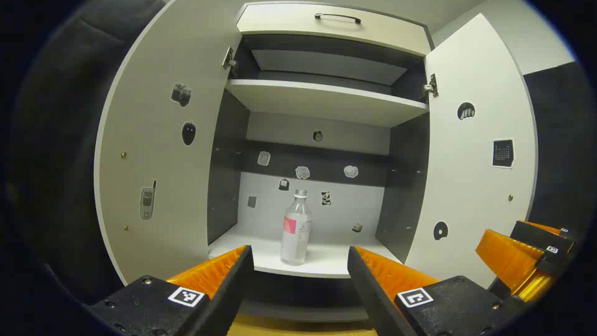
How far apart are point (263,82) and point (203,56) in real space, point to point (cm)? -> 16.5
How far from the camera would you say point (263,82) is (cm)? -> 39.9
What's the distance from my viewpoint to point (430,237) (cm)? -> 30.4
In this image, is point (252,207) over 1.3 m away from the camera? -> no
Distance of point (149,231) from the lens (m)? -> 0.199
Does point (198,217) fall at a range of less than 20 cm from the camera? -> no
